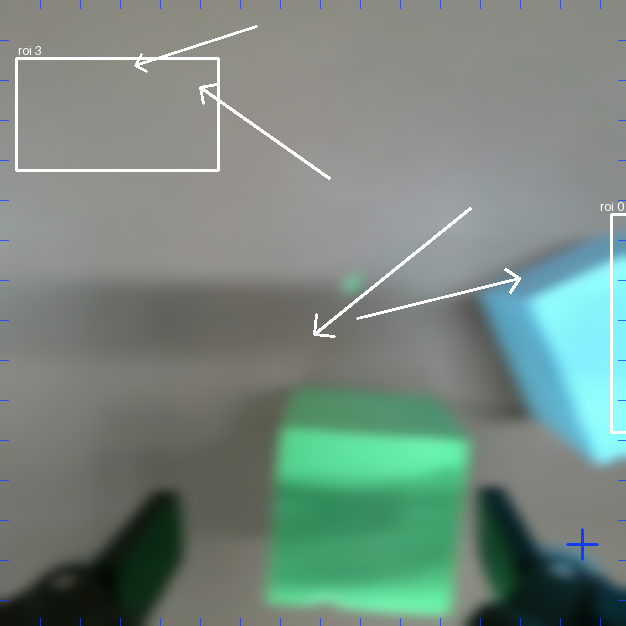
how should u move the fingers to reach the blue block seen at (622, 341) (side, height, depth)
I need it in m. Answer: 0.092m to the right; 0.052m up; 0.001m back
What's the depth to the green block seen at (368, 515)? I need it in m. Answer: 0.159m
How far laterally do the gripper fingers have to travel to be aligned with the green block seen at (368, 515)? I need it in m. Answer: 0.012m to the right
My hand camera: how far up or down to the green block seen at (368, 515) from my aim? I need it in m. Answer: 0.003m down
